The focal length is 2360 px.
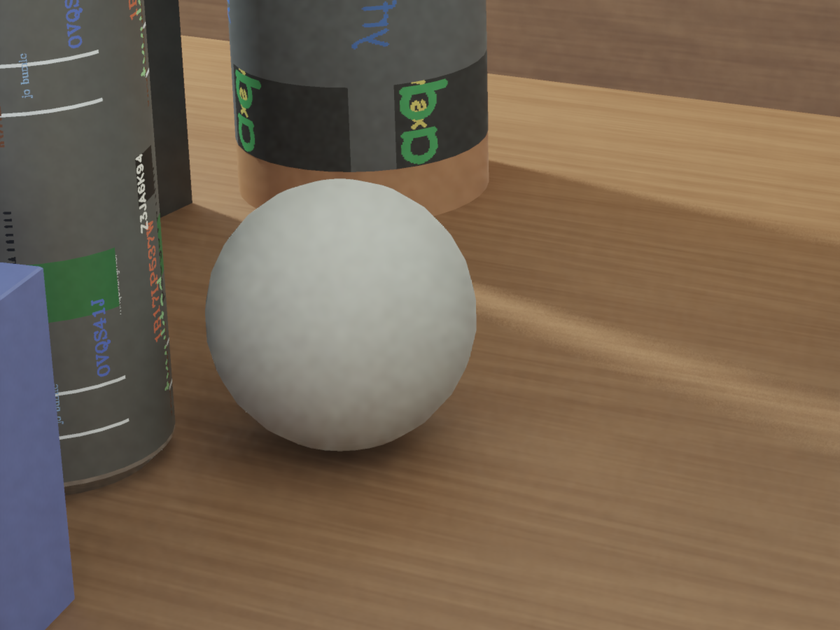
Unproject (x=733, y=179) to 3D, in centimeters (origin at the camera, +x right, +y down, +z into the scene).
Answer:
(8.6, -3.7, 65.2)

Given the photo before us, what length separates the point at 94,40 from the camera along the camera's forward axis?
0.45 m

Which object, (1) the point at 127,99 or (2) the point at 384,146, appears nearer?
(1) the point at 127,99

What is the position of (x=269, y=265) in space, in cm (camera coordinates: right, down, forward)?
(-3.0, -1.0, 47.2)

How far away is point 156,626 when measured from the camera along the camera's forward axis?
17.08 inches

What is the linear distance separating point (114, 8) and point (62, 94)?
1.9cm

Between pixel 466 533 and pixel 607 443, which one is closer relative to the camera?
pixel 466 533

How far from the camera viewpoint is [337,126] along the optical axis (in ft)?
2.02

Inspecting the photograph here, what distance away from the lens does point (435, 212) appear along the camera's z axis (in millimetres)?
631

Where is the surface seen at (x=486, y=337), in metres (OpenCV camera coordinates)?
(0.016, 0.005, 0.554)

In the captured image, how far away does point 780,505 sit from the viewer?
1.546 feet

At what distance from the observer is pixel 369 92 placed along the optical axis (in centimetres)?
61.2

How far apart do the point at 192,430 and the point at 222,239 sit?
117mm

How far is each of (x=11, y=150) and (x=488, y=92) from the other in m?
0.30

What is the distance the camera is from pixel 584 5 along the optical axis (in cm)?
90.4

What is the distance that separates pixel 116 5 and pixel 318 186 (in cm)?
5.9

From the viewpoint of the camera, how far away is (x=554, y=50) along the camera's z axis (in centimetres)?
91.7

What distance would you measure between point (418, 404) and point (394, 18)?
0.515 ft

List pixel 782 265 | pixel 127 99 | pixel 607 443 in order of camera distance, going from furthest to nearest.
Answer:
pixel 782 265 → pixel 607 443 → pixel 127 99

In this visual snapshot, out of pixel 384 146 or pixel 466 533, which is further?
pixel 384 146

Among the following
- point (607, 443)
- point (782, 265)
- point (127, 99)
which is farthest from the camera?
point (782, 265)

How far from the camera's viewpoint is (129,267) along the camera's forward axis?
18.57 inches

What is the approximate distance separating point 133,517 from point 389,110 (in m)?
0.18
